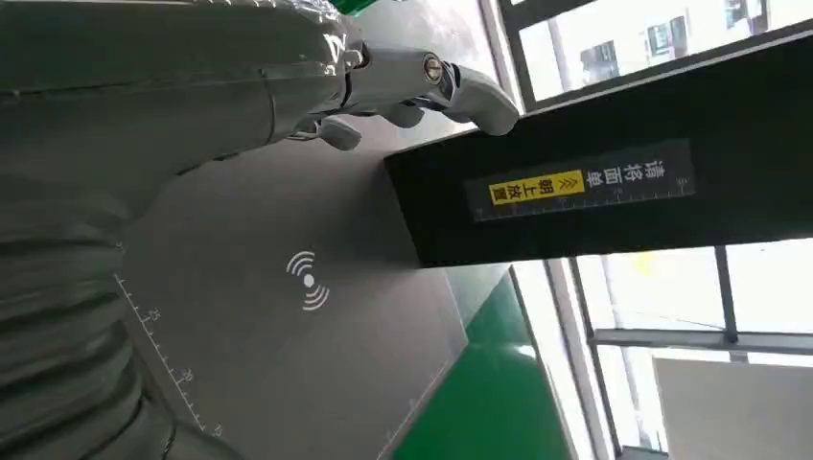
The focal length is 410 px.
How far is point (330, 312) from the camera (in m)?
0.381
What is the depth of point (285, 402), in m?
0.325
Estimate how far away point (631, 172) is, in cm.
34.4
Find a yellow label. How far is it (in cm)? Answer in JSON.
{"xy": [560, 184], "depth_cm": 37.9}
